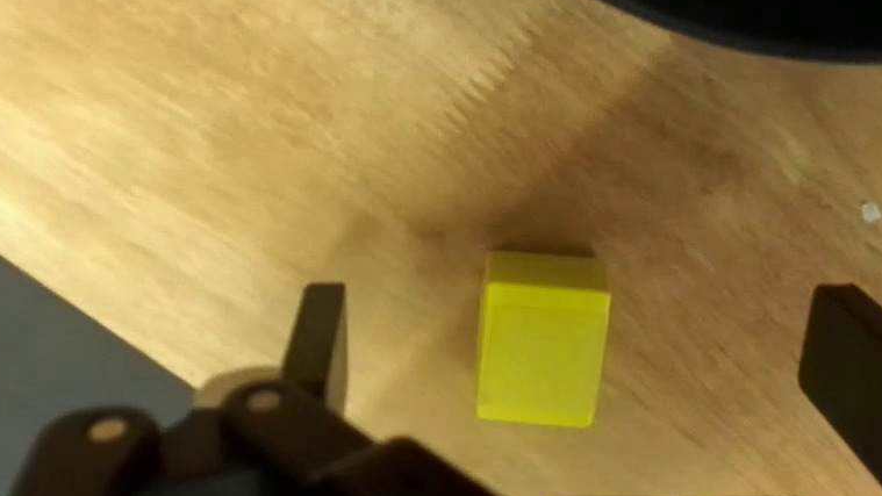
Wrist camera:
the yellow block major axis length = 40 millimetres.
required jaw opening for the yellow block = 29 millimetres.
